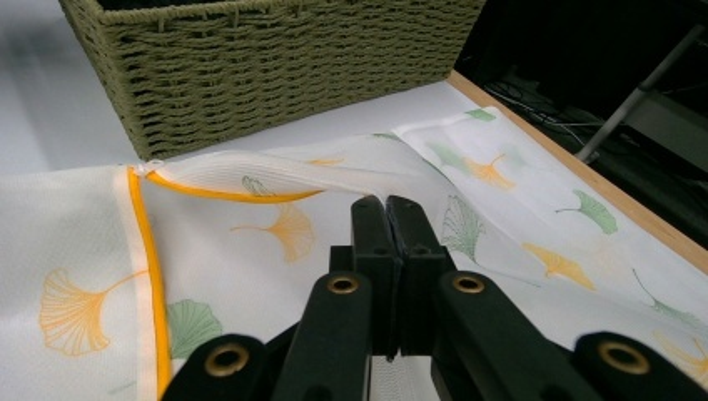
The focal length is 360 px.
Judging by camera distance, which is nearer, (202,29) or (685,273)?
(202,29)

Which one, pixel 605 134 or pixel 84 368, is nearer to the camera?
pixel 84 368

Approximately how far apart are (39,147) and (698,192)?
86.13 inches

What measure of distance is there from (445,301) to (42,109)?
1.244ft

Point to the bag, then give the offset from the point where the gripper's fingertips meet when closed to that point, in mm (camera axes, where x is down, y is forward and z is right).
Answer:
(251, 251), offset (29, 140, -80)

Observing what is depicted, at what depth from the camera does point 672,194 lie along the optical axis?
153.7cm

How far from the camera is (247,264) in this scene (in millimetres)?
246

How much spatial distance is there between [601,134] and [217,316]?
165.3 cm

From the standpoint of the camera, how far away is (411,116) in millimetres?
409

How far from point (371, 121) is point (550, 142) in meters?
0.230

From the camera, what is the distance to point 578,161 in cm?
43.0

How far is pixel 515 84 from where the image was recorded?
77.11 inches

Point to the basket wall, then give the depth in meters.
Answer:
(276, 76), 0.312 meters

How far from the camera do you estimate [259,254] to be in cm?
25.2

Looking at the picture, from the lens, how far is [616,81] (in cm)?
164.9

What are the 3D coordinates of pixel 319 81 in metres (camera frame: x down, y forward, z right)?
(-0.114, 0.346, -0.032)

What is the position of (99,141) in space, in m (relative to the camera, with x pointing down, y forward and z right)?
(-0.048, 0.294, -0.207)

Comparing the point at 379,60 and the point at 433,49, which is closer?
the point at 379,60

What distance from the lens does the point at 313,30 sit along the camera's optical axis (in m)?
0.305
